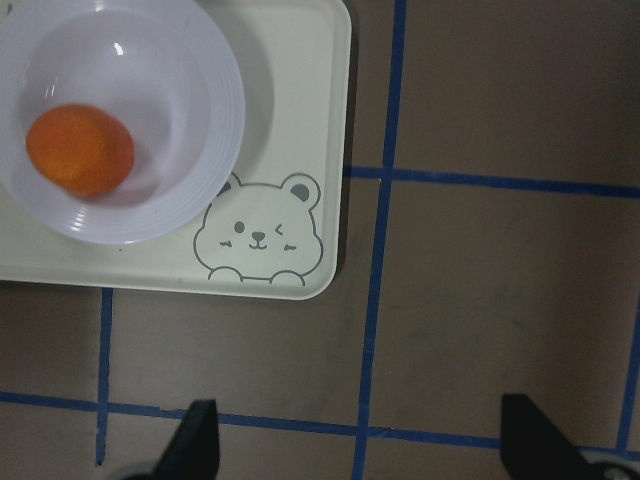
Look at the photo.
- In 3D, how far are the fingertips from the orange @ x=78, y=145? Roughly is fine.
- 12 inches
